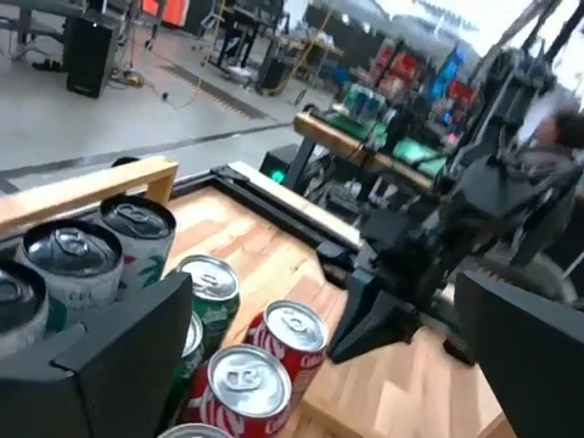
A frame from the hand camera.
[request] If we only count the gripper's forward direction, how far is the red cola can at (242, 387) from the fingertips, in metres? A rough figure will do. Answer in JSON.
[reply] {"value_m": 0.10}
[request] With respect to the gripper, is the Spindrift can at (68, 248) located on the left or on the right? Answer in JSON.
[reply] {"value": "left"}
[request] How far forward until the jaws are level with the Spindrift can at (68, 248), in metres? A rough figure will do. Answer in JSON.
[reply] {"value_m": 0.11}
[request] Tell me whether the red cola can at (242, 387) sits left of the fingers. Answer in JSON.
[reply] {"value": true}
